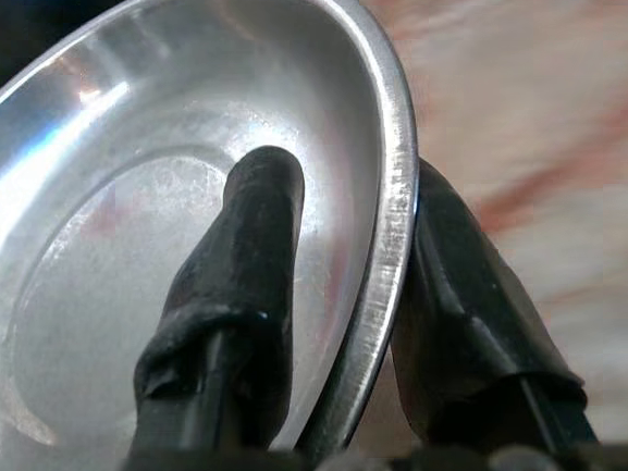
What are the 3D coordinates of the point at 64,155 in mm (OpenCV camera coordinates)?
(-105, -34, 185)

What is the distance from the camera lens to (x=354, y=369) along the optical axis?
0.062 metres

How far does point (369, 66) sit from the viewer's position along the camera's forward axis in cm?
9.4

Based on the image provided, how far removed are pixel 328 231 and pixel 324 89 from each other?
0.138 feet

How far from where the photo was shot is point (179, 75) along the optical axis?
0.558ft

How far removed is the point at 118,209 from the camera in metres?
0.164

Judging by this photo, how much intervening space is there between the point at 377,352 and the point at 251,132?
0.104 metres

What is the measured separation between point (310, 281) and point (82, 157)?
0.128 metres

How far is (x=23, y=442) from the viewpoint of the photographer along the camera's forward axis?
132 millimetres

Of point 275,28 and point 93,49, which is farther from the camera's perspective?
point 93,49

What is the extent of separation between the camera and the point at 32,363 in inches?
5.73

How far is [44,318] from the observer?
0.154m

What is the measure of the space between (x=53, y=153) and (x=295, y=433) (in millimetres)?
174

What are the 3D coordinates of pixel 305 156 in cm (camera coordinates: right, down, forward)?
(-0.3, -2.4, 13.1)

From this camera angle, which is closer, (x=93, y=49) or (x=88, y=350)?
(x=88, y=350)

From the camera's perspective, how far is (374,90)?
90 millimetres

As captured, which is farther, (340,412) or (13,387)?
(13,387)

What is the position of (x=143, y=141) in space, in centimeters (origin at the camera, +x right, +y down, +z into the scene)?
(-6.8, -3.7, 17.4)

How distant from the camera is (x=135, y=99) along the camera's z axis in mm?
179

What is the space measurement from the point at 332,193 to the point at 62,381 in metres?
0.102

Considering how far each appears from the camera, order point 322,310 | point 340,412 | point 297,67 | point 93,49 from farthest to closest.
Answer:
point 93,49 > point 297,67 > point 322,310 > point 340,412

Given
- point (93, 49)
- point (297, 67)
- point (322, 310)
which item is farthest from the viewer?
point (93, 49)

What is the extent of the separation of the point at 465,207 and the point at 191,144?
0.378 feet
